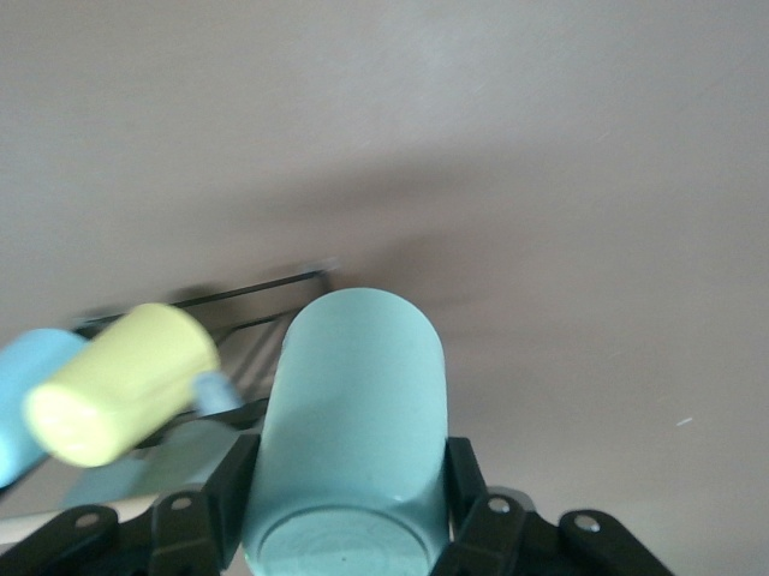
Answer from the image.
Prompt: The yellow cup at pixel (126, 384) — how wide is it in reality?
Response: 6.1 cm.

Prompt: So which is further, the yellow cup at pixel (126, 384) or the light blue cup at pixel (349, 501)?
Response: The yellow cup.

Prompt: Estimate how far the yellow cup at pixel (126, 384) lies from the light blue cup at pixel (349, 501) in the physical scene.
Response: 19.3 cm.

